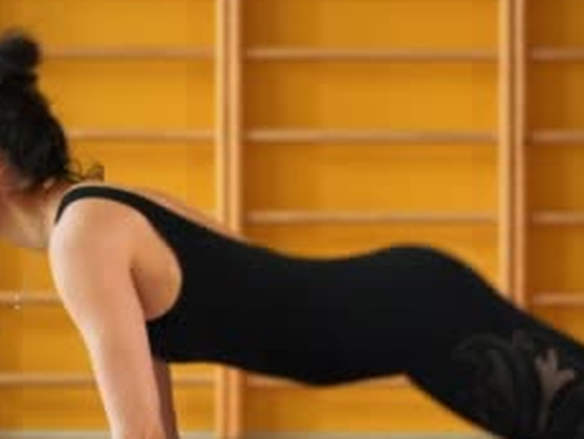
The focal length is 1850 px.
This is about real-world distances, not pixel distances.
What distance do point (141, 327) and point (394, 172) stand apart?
12.0 ft

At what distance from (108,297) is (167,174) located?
3.71m

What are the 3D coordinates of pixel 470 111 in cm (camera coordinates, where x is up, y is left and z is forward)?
(36, -60, 615)

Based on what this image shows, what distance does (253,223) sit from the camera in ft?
20.0

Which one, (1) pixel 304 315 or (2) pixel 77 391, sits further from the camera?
(2) pixel 77 391

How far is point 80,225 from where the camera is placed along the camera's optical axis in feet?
8.36

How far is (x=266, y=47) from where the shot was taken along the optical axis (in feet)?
20.3

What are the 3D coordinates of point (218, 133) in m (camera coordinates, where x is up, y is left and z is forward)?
(0.28, 0.24, 6.03)

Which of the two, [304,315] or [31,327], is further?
[31,327]

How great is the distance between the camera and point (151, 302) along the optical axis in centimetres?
260

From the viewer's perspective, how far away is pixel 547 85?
242 inches

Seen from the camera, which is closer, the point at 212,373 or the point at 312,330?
the point at 312,330

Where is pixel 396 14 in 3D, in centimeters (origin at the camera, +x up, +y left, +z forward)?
(68, -35, 617)

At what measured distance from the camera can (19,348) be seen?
20.3 ft

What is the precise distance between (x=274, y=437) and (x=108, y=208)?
11.9 feet

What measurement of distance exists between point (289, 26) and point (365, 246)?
0.78m

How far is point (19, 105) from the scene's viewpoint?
8.77 feet

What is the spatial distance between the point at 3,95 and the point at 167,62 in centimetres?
357

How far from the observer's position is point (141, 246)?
8.37 feet

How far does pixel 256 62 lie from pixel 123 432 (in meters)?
3.70

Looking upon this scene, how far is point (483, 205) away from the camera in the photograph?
6155mm
